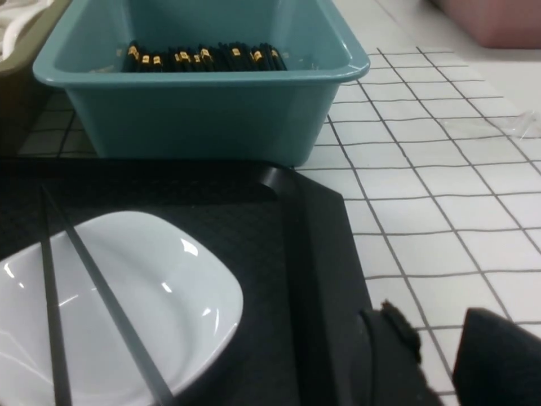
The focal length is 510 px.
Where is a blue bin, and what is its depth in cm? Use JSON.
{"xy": [222, 114], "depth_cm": 36.6}
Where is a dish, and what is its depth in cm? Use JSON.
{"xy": [177, 291], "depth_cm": 28.2}
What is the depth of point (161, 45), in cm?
59.9
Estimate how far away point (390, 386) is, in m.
0.084
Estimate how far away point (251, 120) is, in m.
0.372
